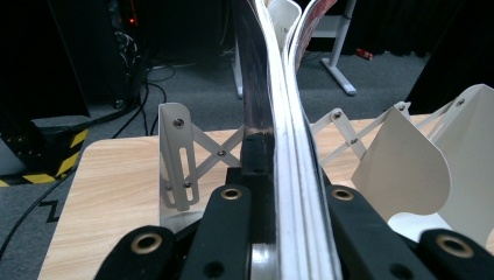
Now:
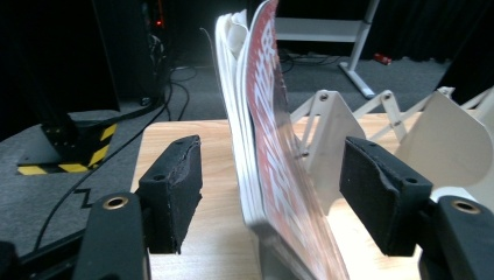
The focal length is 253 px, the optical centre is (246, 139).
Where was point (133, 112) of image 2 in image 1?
[105, 116]
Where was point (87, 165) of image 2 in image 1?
[55, 174]
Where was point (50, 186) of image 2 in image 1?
[13, 199]
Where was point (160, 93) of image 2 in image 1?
[134, 95]
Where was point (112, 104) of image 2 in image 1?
[80, 110]
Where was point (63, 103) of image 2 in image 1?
[25, 109]
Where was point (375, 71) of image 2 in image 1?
[357, 67]
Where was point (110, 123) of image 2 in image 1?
[80, 128]
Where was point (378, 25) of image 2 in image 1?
[358, 19]
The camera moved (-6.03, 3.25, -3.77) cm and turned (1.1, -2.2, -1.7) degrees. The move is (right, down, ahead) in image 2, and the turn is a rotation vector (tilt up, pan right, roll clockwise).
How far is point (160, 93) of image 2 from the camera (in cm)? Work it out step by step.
Match in image 1: (134, 95)
Lens distortion: small
With the camera's turn undone = (134, 95) rotated by (-1.1, 2.2, 1.7) degrees = (147, 98)
Shift in x = 147 − 160 = -13 px
Pixels from centre = 147 − 246 = -99 px
Depth = (focal length × move right − pixels from centre × move ahead) ÷ shift = (253 × (-6.03) − (-99) × (-3.77)) ÷ (-13) = (-1525.59 − 373.23) ÷ (-13) = -1898.82 ÷ (-13) = 146.1 cm
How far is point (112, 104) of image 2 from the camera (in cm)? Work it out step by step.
Match in image 1: (80, 110)
Lens distortion: small
With the camera's turn undone = (80, 110) rotated by (-1.1, 2.2, 1.7) degrees = (95, 111)
Shift in x = 95 − 112 = -17 px
Pixels from centre = 95 − 246 = -151 px
Depth = (focal length × move right − pixels from centre × move ahead) ÷ shift = (253 × (-6.03) − (-151) × (-3.77)) ÷ (-17) = (-1525.59 − 569.27) ÷ (-17) = -2094.86 ÷ (-17) = 123.2 cm
